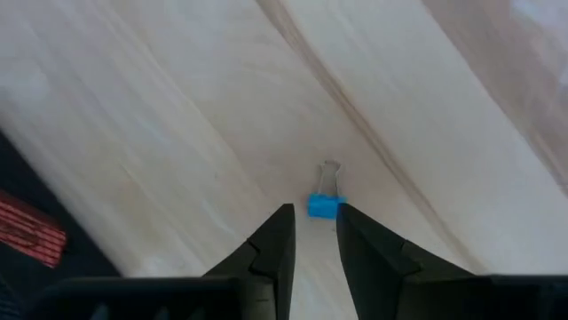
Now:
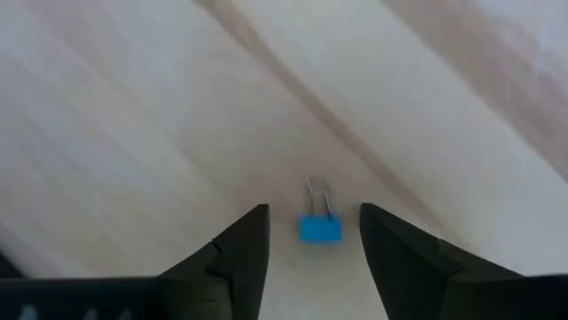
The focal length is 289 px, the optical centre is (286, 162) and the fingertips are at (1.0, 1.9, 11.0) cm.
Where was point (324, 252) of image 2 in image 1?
[327, 227]
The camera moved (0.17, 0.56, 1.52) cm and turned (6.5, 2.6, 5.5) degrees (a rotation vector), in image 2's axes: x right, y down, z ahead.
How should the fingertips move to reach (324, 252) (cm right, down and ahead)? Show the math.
Same point in image 1: (327, 227)
Lens distortion: small
Corrected for the turn = (327, 227) rotated by (-6.5, -2.6, -5.5) degrees = (323, 258)
Parallax in y = 258 - 252 = 6 px, too small to triangulate
Depth ≈ 11.4 cm
Right of the camera = (x - centre x) × depth / focal length = (324 - 286) × 11.4 / 289 = 1.5 cm
Down from the camera = (y - centre y) × depth / focal length = (252 - 162) × 11.4 / 289 = 3.6 cm
Offset = (right, down, depth) - fingertips = (1.5, 3.6, 11.4) - (1.0, 1.9, 11.0) = (0.5, 1.7, 0.4) cm
Between the fingers? maybe
